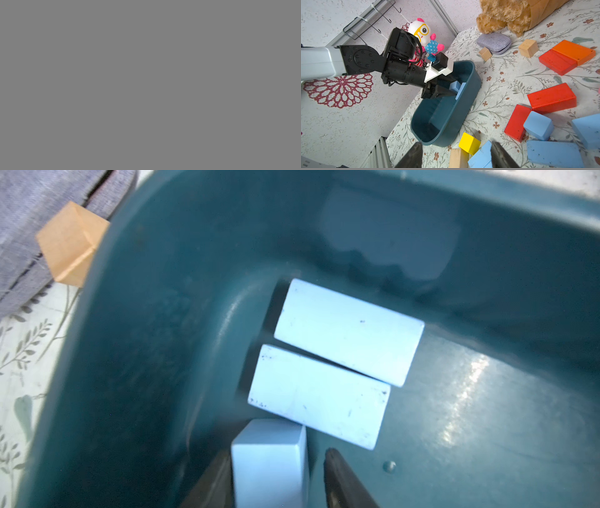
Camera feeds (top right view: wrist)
Would the hand remain short of the tan brick at (457, 167) following a 4 cm forward move along its axis?
Yes.
Would the hand remain short of the yellow cube at (469, 143) following a 6.9 cm forward move along its axis?
Yes.
Would the hand remain short of the red blocks at (552, 97) following a 6.3 cm forward move along its axis?
Yes.
what's the in-plane offset to the tan brick at (457, 167) from the tool tip's line
(in cm) No need to be exact. Positive means right and up.
+0, -14
